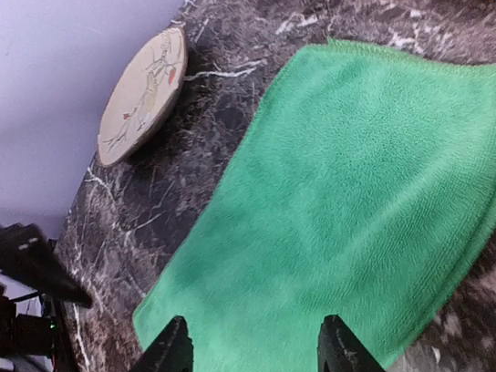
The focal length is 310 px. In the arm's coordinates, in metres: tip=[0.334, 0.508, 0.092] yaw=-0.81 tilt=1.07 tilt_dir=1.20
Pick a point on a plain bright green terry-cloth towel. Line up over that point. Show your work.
Plain bright green terry-cloth towel: at (363, 194)
Where the gripper would land: (344, 323)
Error right in the image ≈ 0.023 m
Error up in the image ≈ 0.062 m
Image right, in the arm's axes = (cos(yaw), sin(yaw)) = (cos(-0.81), sin(-0.81)) = (0.689, -0.724)
Image up, in the arm's axes = (-sin(yaw), cos(yaw)) = (0.724, 0.689)
Move = error right × image right + error up × image up = 0.023 × (0.689, -0.724) + 0.062 × (0.724, 0.689) = (0.061, 0.026) m
Target = tip + move = (0.334, 0.508) + (0.061, 0.026) = (0.395, 0.534) m
Length of the move = √(0.061² + 0.026²) = 0.066 m
Already lined up (within 0.02 m)? 0.066 ≥ 0.02, so no
